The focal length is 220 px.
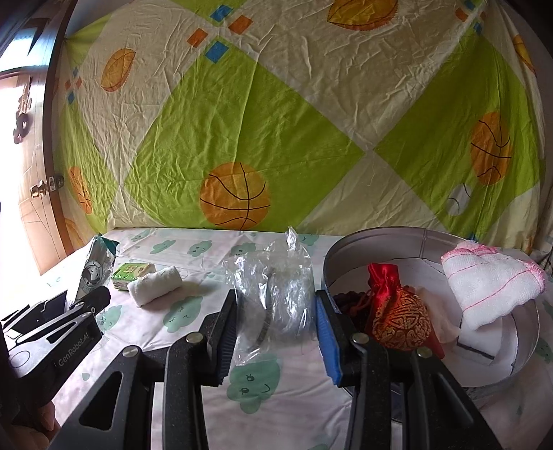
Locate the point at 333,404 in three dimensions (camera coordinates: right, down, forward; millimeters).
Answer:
(46, 142, 128)

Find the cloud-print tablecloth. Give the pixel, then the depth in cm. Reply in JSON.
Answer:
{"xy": [255, 387], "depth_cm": 15.1}

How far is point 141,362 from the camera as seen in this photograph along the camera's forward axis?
5.6 cm

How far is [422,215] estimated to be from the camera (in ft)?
1.224

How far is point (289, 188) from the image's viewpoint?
0.399 m

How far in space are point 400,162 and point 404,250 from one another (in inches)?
6.42

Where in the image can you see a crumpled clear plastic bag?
(273, 290)

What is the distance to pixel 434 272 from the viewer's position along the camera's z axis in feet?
0.881

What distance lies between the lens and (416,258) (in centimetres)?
30.4

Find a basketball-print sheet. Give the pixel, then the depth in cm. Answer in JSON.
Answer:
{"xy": [273, 117], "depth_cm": 34.3}

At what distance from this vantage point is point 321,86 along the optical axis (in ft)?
1.009

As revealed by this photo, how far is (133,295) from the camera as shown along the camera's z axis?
235mm

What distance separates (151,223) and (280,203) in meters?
0.348

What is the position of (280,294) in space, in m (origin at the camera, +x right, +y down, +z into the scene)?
(0.002, 0.036, 0.112)

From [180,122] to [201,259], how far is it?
271mm

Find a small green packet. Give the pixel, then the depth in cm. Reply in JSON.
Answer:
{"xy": [131, 273], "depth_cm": 27.9}

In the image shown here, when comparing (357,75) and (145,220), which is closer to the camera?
(357,75)

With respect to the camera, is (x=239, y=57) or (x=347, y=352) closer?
(x=347, y=352)

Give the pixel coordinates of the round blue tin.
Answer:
(517, 354)

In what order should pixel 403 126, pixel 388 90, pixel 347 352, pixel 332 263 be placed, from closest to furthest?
pixel 347 352 < pixel 332 263 < pixel 388 90 < pixel 403 126

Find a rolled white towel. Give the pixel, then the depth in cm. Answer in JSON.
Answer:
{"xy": [155, 286], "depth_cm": 25.6}

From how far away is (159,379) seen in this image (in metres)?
0.057

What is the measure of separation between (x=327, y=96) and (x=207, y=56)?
0.239 m
